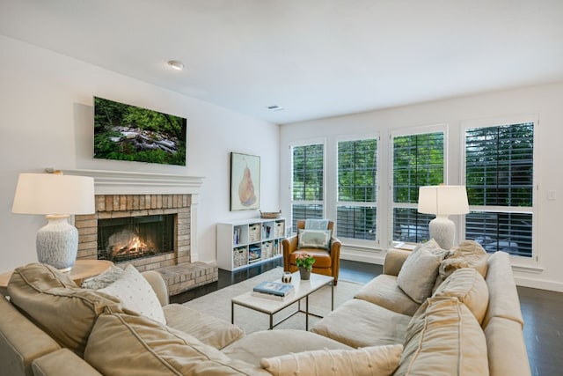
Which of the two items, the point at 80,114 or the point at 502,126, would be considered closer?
the point at 80,114

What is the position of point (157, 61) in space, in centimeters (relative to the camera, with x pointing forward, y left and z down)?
(312, 130, -133)

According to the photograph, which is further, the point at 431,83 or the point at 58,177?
the point at 431,83

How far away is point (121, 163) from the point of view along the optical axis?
3516mm

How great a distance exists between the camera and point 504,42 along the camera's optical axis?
267 centimetres

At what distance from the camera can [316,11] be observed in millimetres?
2221

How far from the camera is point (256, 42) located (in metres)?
2.71

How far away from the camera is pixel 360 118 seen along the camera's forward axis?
5.17 metres

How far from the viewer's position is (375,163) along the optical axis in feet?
16.5

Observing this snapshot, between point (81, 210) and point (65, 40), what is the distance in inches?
66.4

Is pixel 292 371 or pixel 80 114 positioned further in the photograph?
pixel 80 114

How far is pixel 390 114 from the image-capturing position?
16.0ft

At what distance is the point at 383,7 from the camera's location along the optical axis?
2174mm

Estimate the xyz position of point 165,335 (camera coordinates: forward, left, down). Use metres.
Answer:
(0.86, 0.34, 0.43)

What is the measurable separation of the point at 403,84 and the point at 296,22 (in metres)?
1.96

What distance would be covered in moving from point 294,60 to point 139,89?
1.99 metres

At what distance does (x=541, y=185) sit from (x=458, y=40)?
2.46 m

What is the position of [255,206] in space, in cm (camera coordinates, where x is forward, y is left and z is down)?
(546, 48, 34)

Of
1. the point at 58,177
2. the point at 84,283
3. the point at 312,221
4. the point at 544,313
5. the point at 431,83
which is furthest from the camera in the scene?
the point at 312,221

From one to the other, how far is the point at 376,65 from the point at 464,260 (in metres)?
2.17

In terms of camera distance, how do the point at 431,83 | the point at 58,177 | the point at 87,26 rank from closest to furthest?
the point at 58,177 → the point at 87,26 → the point at 431,83

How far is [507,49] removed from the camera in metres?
2.80

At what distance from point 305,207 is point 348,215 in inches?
35.2
